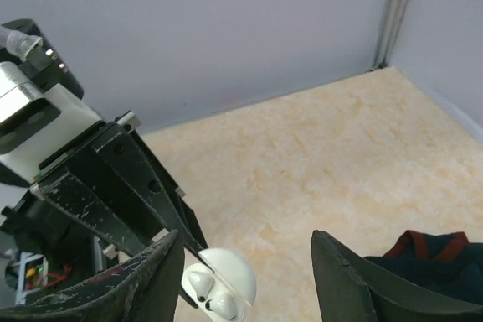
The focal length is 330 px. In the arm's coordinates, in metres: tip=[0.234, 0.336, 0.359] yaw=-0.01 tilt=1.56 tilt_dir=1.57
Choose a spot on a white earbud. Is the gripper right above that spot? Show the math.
White earbud: pixel (202, 281)
Spot straight below the gripper: (254, 290)
Offset right in the picture: about -0.032 m
Offset up in the picture: about 0.007 m
Picture right, in the arm's axes = (cos(yaw), sin(yaw)) = (cos(-0.01), sin(-0.01)) = (1.000, -0.010)
Picture up, in the arm's axes = (-sin(yaw), cos(yaw)) = (0.010, 1.000)
Move = offset right * picture right + offset up * picture up = -0.032 * (1.000, -0.010) + 0.007 * (0.010, 1.000) = (-0.032, 0.007) m
New position = tip + move = (0.234, 0.336) + (-0.032, 0.007) = (0.202, 0.343) m
Distance to move = sqrt((-0.032)^2 + 0.007^2) = 0.033 m
Lined up (within 0.02 m)? 0.033 >= 0.02, so no
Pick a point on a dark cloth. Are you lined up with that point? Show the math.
Dark cloth: pixel (480, 273)
Spot straight below the gripper: (254, 290)
Offset right in the picture: about 0.282 m
Offset up in the picture: about 0.102 m
Picture right, in the arm's axes = (cos(yaw), sin(yaw)) = (cos(-0.01), sin(-0.01)) = (1.000, -0.010)
Picture up, in the arm's axes = (-sin(yaw), cos(yaw)) = (0.010, 1.000)
Move = offset right * picture right + offset up * picture up = 0.282 * (1.000, -0.010) + 0.102 * (0.010, 1.000) = (0.283, 0.099) m
New position = tip + move = (0.234, 0.336) + (0.283, 0.099) = (0.517, 0.435) m
Distance to move = sqrt(0.283^2 + 0.099^2) = 0.300 m
Lined up (within 0.02 m)? 0.300 >= 0.02, so no
